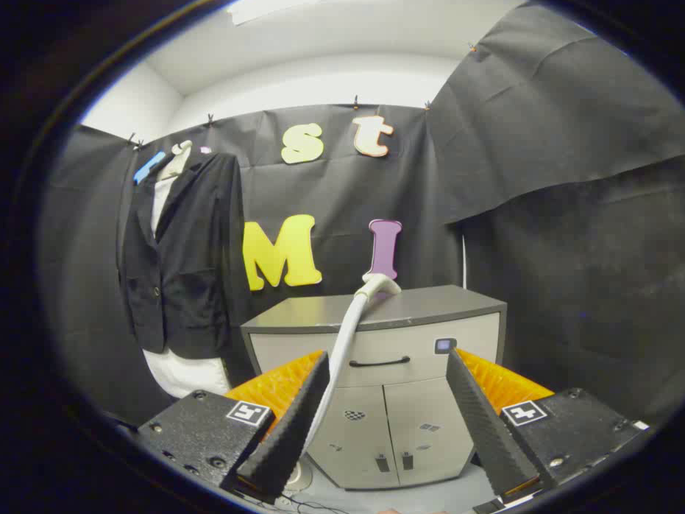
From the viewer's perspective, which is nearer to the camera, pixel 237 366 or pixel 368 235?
pixel 237 366

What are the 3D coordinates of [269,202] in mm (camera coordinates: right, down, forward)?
(-318, -262, 954)

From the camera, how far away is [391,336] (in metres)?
0.384

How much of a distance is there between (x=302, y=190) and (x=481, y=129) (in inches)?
29.13

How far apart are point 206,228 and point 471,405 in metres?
0.607

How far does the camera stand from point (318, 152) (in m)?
0.980

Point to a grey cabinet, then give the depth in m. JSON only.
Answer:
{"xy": [423, 305], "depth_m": 0.452}

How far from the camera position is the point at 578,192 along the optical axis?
10.87 inches

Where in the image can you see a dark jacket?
[183, 265]

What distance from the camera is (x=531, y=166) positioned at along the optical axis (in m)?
0.367

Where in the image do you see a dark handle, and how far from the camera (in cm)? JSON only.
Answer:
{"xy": [379, 361], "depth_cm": 38.7}

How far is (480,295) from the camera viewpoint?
0.460 m

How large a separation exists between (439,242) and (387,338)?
2.313 feet

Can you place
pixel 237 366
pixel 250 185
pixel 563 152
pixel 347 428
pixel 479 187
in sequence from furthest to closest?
1. pixel 250 185
2. pixel 479 187
3. pixel 237 366
4. pixel 347 428
5. pixel 563 152

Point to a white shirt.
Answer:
[185,373]

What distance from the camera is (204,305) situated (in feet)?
1.519

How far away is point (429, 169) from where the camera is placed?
0.955 meters

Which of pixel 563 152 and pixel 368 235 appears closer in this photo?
pixel 563 152

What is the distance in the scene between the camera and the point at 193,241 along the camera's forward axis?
1.616 feet

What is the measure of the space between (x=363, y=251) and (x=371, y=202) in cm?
24.4

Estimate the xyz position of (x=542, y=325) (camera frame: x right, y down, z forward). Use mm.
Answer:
(494, 205, 415)
